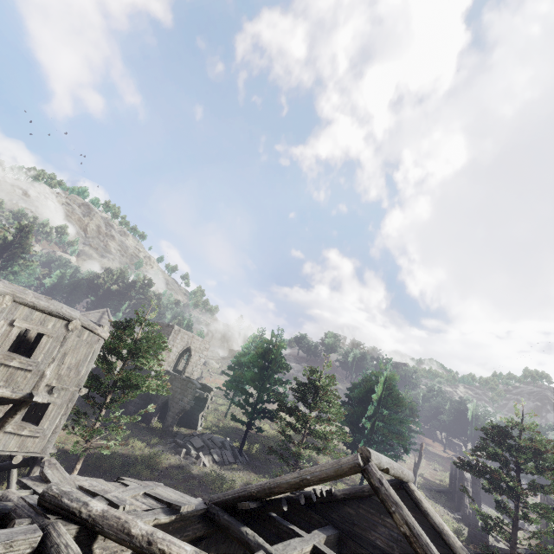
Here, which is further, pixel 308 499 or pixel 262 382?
pixel 262 382

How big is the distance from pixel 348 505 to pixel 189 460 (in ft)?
47.4

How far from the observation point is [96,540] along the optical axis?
5973mm

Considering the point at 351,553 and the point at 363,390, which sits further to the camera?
the point at 363,390

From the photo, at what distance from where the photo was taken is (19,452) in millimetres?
11367

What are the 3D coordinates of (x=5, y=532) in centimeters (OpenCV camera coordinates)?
(-484, 456, 494)

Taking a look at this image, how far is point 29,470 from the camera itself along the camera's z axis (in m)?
11.7

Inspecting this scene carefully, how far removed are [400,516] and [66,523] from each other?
23.8 feet

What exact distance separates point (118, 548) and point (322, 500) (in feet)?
25.9

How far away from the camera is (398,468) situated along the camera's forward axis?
30.5 ft

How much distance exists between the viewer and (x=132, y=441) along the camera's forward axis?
22281 mm

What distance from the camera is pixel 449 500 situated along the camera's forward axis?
34.2 metres

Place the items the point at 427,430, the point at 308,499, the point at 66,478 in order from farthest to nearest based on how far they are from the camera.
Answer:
the point at 427,430, the point at 308,499, the point at 66,478

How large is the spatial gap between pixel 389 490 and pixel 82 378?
44.1 ft

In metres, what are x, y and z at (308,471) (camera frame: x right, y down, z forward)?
(0.90, 5.56, 7.92)

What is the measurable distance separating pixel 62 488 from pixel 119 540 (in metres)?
1.70

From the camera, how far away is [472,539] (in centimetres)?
2286

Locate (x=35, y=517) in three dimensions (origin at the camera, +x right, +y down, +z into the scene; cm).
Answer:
(-497, 495, 571)

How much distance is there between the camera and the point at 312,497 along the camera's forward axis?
9.17 metres

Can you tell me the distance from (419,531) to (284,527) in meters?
5.02

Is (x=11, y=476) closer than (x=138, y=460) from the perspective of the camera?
Yes

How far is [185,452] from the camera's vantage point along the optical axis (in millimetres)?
21891

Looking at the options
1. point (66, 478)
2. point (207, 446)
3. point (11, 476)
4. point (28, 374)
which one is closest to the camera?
point (66, 478)
